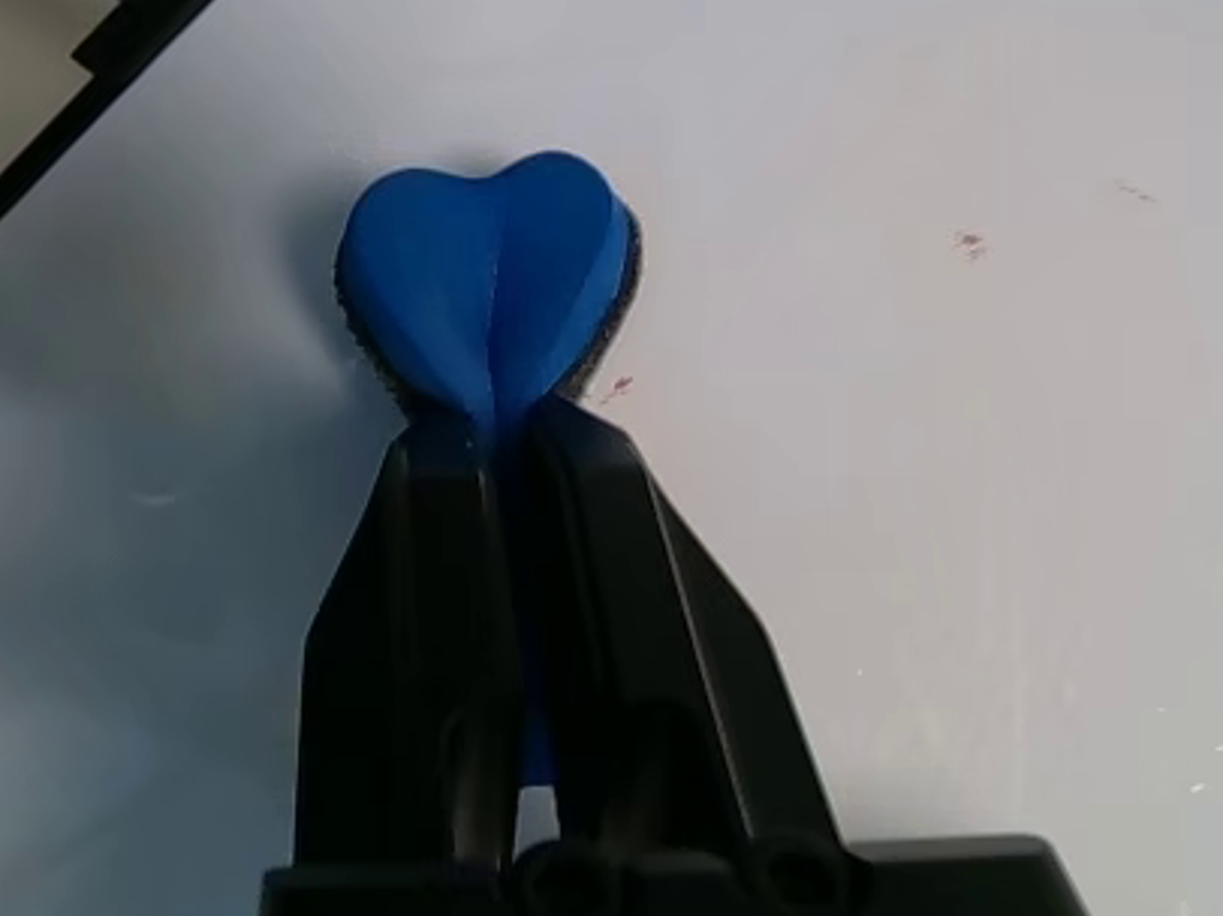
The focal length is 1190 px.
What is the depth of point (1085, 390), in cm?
16.4
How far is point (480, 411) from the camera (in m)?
0.127
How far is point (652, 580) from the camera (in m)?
0.098
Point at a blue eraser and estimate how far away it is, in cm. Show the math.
Position in the image: (486, 269)
Endpoints: (374, 363), (602, 175)
Size in pixels = √((602 - 374)² + (363 - 175)²) = 296 px
Actual size ≈ 3.7 cm
Distance = focal length × actual size / size in pixels = 1190 × 3.7 / 296 = 14.9 cm
